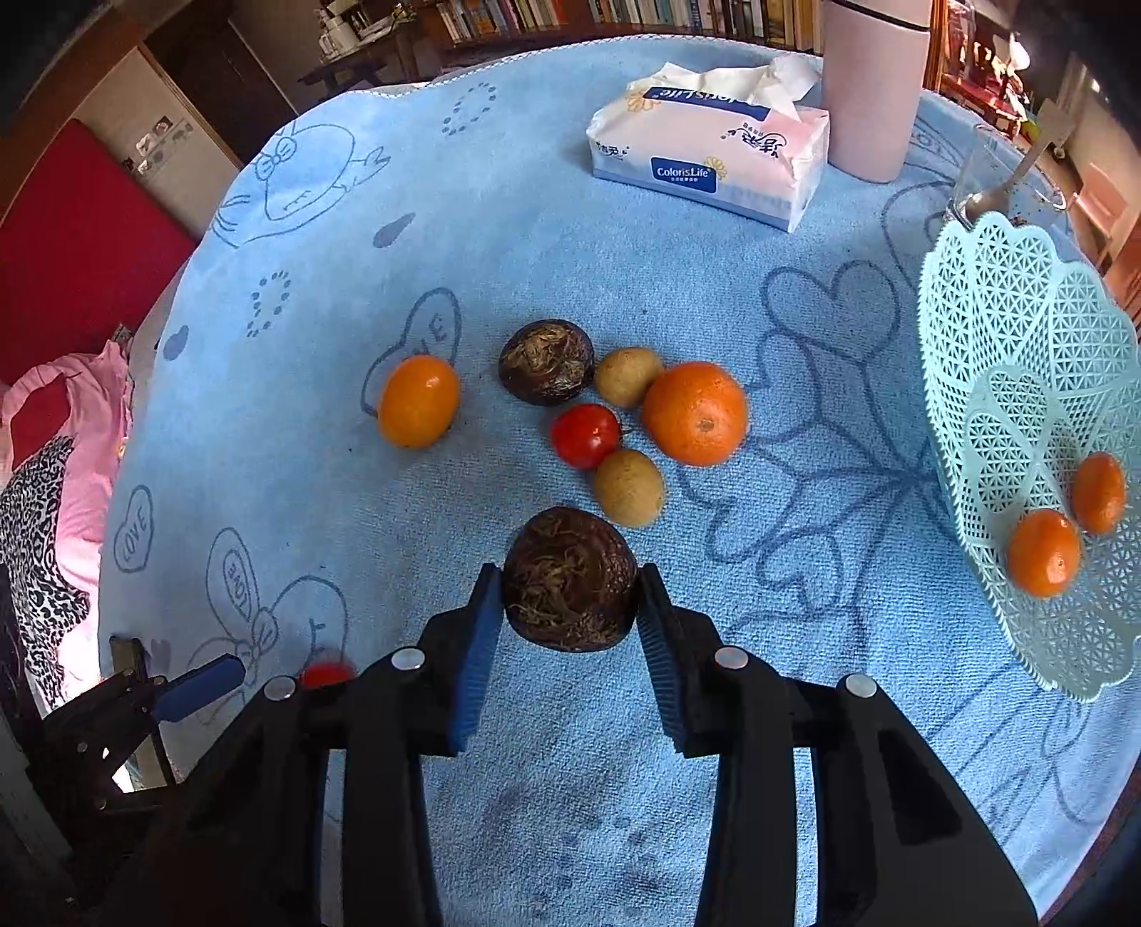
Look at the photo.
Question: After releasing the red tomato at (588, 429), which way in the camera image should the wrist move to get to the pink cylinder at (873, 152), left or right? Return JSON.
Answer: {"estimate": "right"}

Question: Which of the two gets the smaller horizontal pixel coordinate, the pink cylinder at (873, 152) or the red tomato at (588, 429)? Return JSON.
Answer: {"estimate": "the red tomato"}

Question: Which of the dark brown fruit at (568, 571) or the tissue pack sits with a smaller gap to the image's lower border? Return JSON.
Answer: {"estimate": "the dark brown fruit"}

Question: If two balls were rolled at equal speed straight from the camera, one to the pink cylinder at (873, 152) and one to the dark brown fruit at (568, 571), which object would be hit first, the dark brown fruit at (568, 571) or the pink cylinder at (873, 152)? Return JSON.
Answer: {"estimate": "the dark brown fruit"}

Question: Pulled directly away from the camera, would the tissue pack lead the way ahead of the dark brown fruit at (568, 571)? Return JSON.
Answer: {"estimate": "yes"}

